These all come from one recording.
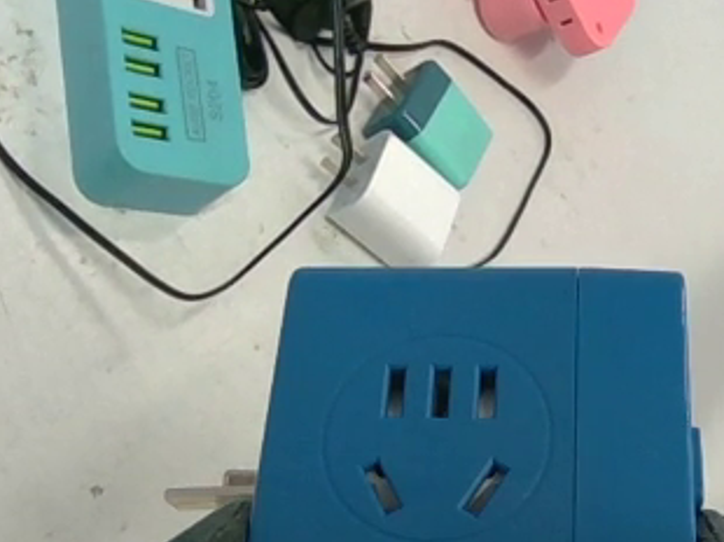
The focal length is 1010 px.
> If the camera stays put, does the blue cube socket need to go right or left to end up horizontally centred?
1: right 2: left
2
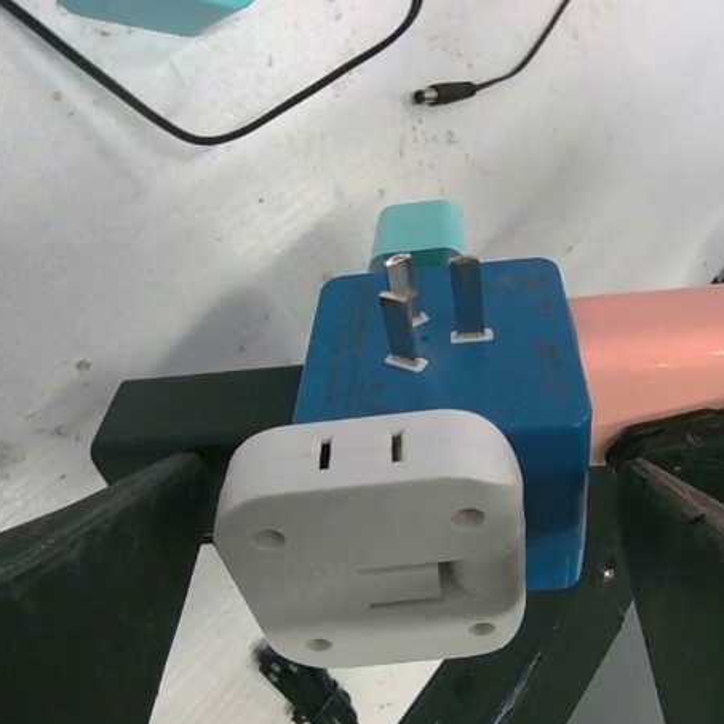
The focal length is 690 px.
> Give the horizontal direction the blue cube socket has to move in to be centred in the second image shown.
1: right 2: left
2
